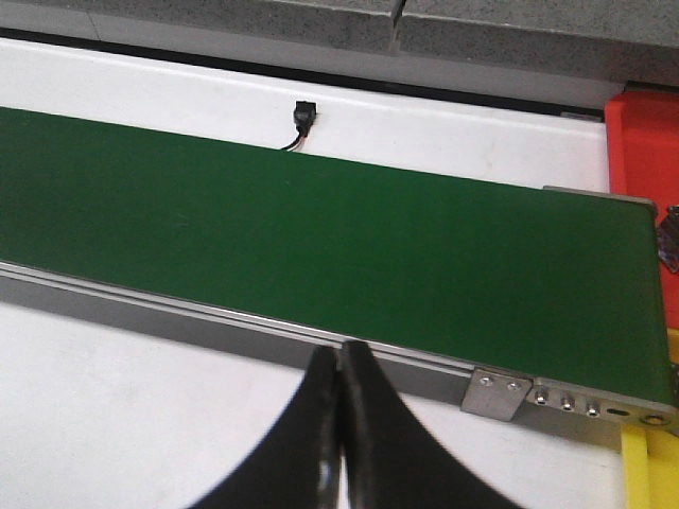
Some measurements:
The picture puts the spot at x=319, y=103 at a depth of 56.1 cm.
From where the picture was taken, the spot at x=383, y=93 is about 56.7 cm away.
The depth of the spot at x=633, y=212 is 37.1 cm.
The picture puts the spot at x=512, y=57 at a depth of 48.9 cm.
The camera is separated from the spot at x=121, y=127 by 44.6 cm.
